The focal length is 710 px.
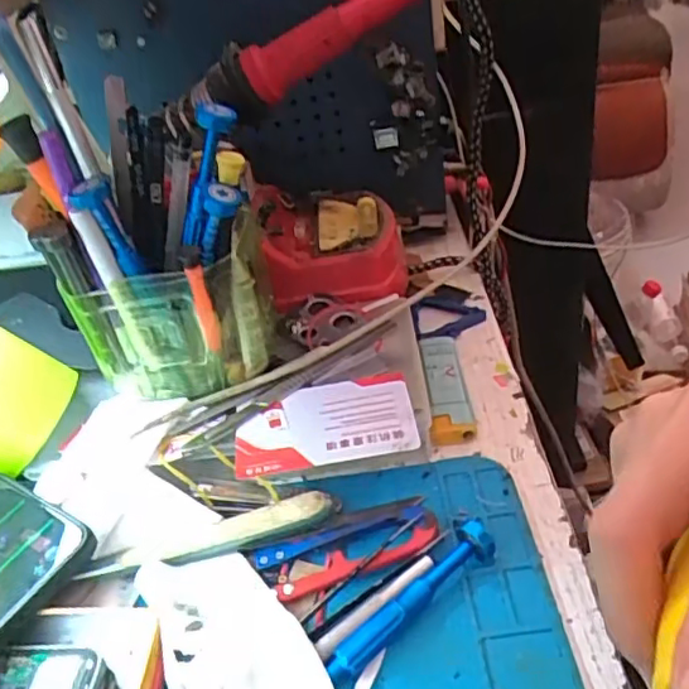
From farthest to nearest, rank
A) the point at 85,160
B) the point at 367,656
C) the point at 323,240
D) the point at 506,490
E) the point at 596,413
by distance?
1. the point at 596,413
2. the point at 323,240
3. the point at 506,490
4. the point at 85,160
5. the point at 367,656

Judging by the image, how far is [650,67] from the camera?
187.2cm

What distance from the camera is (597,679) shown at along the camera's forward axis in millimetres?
253

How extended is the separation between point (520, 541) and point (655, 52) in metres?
2.01

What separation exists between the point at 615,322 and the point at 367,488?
2.398 ft

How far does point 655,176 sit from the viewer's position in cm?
228.6

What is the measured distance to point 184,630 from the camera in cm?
26.8

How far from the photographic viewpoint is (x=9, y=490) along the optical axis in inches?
12.43

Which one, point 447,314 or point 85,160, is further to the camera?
point 447,314

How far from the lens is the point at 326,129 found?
45.8cm

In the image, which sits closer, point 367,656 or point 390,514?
point 367,656

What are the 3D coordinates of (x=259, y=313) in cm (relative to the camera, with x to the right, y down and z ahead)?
(-4.2, -1.5, 35.2)

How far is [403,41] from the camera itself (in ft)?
1.34

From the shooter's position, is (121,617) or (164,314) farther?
(164,314)

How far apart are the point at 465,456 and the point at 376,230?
0.486 ft

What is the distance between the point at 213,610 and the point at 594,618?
14.9 centimetres

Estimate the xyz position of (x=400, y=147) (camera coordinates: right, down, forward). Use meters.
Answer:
(0.036, -0.128, 0.459)

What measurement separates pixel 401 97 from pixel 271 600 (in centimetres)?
30.7

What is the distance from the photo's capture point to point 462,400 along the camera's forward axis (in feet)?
1.21

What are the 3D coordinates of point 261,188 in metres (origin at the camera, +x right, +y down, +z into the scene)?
(-0.053, -0.100, 0.452)

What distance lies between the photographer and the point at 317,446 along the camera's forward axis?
1.067 feet

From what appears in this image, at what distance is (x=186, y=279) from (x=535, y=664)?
211 mm

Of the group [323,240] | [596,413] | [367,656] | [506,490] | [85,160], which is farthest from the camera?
[596,413]
